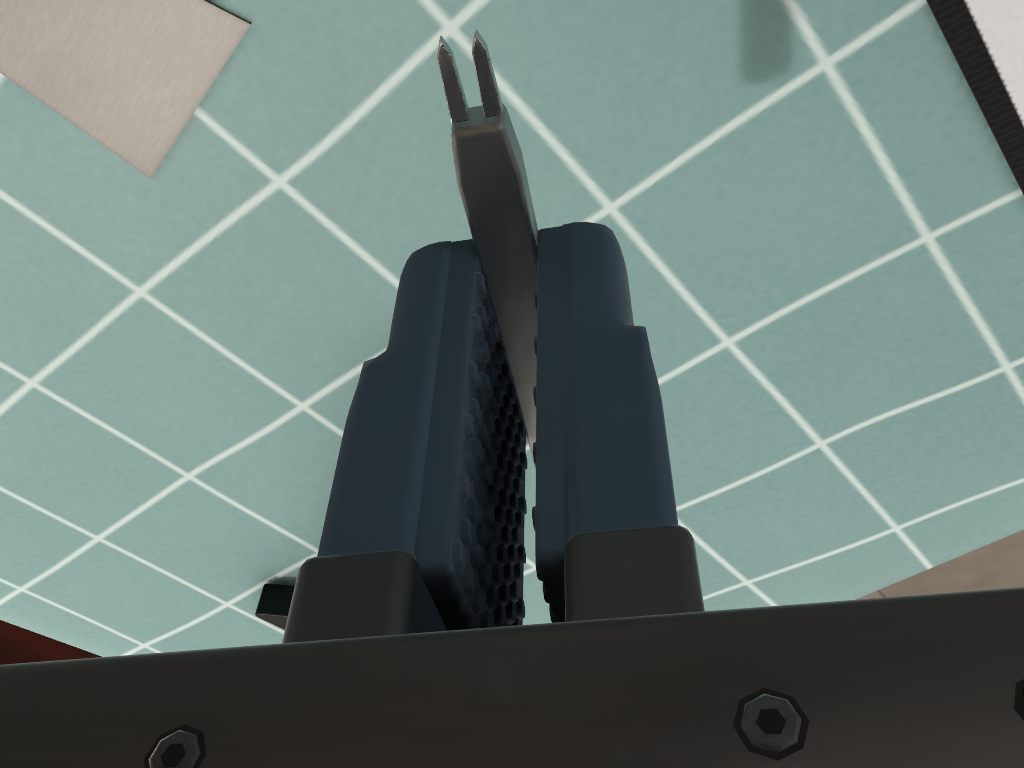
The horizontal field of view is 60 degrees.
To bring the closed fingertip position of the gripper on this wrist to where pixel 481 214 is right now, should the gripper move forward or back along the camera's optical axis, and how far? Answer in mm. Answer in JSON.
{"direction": "back", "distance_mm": 20}

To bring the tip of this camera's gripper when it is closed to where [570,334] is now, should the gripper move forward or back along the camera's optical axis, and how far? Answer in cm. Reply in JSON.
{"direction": "back", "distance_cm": 3.1}

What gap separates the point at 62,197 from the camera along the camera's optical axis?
226 millimetres

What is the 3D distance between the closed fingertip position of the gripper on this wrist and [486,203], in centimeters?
2.7

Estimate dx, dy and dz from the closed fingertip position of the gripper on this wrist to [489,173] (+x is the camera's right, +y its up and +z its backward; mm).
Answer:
(-6, 18, 24)

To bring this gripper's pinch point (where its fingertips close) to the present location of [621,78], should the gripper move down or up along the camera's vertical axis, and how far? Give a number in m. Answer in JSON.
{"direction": "up", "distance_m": 0.062}

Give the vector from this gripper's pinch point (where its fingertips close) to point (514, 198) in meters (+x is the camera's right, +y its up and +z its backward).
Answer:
(-0.003, 0.016, 0.022)

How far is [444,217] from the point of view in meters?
0.227

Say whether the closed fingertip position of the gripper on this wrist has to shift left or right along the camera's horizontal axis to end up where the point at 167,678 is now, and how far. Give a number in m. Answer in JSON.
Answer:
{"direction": "left", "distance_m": 0.030}

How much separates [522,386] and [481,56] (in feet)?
0.166

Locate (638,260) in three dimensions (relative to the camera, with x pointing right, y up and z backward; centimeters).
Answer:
(3.4, 3.3, -23.6)

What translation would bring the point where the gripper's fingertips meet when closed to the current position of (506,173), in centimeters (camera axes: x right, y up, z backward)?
(-0.4, 1.8, 2.4)

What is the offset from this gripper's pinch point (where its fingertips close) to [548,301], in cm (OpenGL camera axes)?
(0.2, 0.3, 2.5)

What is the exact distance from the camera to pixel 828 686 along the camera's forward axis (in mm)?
60

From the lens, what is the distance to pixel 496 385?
0.118m

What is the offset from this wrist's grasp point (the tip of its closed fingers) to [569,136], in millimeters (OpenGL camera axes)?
(11, 51, -79)

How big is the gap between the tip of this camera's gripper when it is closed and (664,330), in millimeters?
129

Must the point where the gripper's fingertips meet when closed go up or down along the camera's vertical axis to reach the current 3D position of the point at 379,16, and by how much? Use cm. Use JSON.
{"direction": "up", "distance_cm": 7.2}
